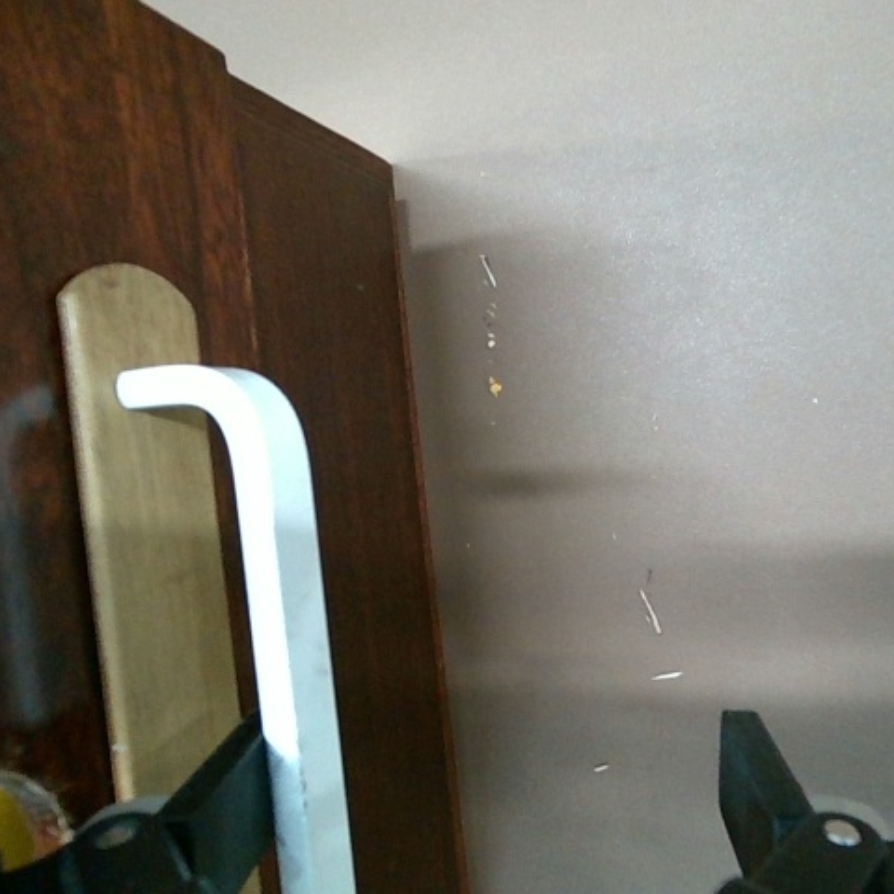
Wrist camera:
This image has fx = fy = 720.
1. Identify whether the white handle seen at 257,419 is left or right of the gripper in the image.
Left
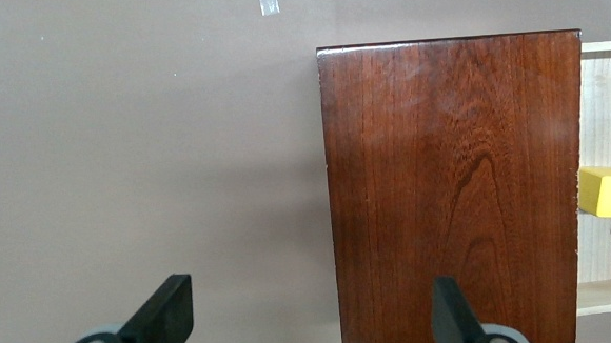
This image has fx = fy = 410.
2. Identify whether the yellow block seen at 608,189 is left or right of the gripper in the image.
Right
